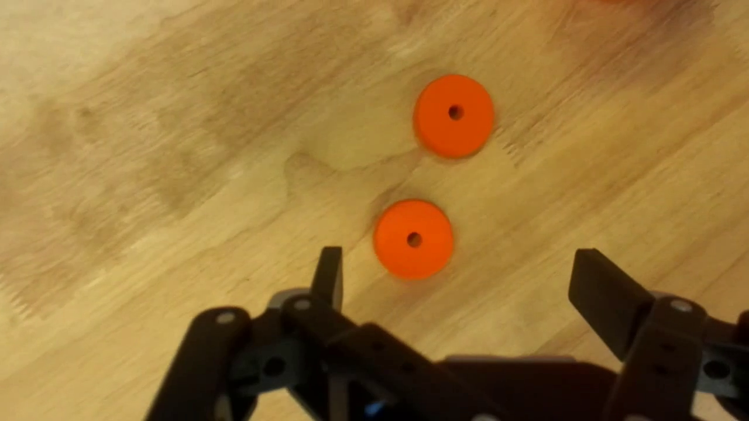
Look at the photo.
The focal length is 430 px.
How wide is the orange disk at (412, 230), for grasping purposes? 0.036 m
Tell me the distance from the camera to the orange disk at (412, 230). 0.194 m
